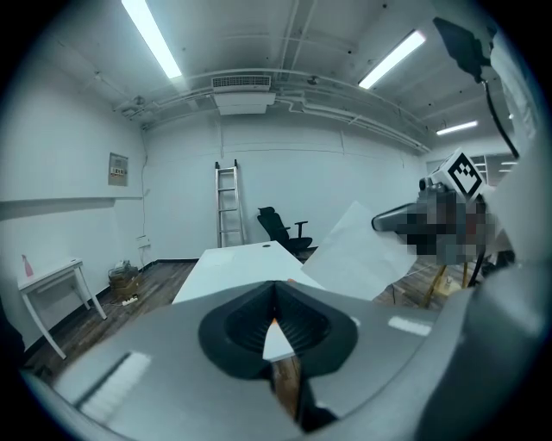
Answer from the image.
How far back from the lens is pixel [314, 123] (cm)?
221.1 centimetres
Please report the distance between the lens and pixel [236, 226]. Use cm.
224.4 centimetres
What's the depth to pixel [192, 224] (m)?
2.139 metres
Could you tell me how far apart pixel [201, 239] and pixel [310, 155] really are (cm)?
259.7 centimetres
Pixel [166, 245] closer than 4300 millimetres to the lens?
yes
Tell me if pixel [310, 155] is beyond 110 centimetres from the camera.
yes
